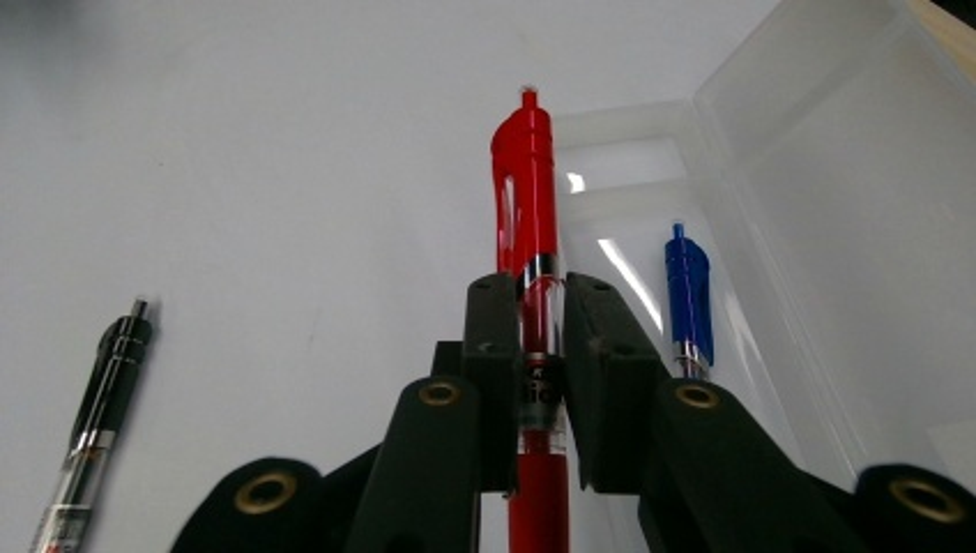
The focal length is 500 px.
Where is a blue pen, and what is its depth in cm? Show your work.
Location: (689, 286)
Opposite edges: (670, 302), (709, 299)
Size in pixels = √((709 − 670)² + (302 − 299)²) = 39 px
True size ≈ 1.5 cm
Depth = focal length × true size / size in pixels = 500 × 1.5 / 39 = 19.2 cm
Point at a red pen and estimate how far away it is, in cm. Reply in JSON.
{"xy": [528, 197], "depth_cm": 10.3}
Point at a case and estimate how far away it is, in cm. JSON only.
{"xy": [829, 208], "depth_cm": 17.3}
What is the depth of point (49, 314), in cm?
20.8
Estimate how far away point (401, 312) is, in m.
0.200
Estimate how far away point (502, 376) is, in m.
0.070
